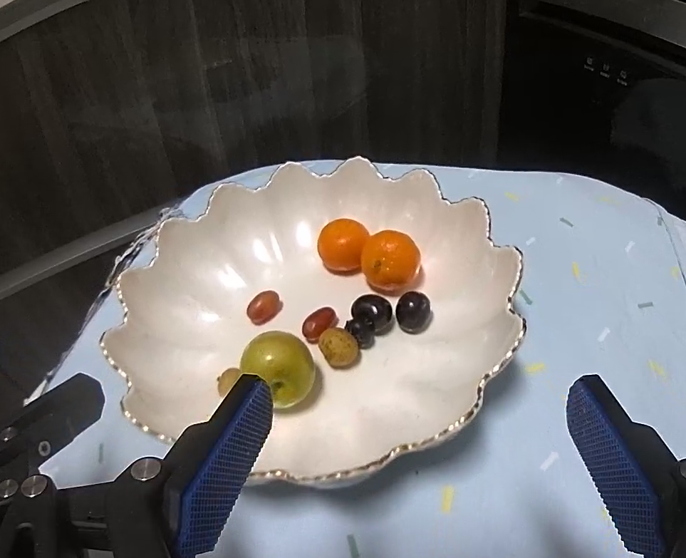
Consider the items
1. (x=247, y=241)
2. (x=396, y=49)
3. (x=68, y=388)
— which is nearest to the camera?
(x=68, y=388)

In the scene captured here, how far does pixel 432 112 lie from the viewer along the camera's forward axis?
26.24 inches

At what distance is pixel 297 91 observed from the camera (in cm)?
56.8

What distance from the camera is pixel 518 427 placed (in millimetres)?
251

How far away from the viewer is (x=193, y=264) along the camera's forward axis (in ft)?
1.169

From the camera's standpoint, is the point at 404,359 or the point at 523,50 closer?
the point at 404,359

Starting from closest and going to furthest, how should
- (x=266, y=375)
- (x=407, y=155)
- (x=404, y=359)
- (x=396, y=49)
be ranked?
(x=266, y=375) < (x=404, y=359) < (x=396, y=49) < (x=407, y=155)

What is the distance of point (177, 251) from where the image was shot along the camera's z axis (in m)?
0.348

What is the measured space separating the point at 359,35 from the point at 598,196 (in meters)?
0.384

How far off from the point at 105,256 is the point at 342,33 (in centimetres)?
47.1

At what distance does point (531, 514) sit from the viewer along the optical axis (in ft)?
0.682

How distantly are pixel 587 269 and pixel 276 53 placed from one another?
45.8 cm

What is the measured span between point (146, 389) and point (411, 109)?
567 mm

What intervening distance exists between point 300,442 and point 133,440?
130 mm

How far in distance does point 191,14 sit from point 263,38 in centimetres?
10.4

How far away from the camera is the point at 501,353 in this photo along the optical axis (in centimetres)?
22.9

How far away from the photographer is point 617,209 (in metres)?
0.375

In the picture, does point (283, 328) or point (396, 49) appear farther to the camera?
point (396, 49)

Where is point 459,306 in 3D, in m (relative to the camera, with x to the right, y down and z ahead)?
(0.084, 0.020, 0.309)

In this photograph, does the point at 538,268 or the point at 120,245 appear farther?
the point at 120,245

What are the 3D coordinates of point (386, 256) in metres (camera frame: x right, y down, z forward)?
(0.032, -0.016, 0.324)

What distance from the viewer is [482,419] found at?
0.261 meters

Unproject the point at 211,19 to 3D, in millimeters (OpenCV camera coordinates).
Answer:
(-177, -314, 461)
